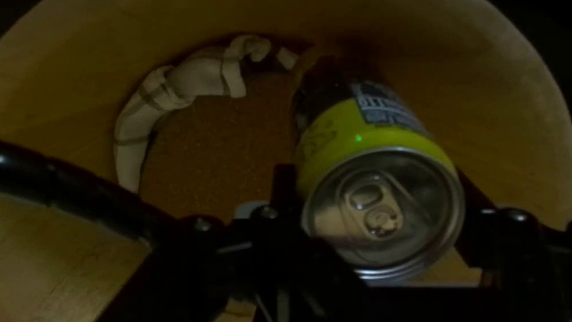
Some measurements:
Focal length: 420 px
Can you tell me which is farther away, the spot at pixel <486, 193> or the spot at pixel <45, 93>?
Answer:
spot at pixel <486, 193>
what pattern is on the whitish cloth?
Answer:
dark stripes
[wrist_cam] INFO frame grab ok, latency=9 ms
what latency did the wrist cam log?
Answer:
The wrist cam logged a latency of 9 ms.
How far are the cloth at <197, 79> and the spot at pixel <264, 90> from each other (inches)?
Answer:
2.1
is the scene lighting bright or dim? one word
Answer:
dim
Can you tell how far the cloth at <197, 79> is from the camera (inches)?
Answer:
9.7
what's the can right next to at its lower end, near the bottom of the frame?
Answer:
the black gripper
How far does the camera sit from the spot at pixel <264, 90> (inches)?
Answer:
11.2
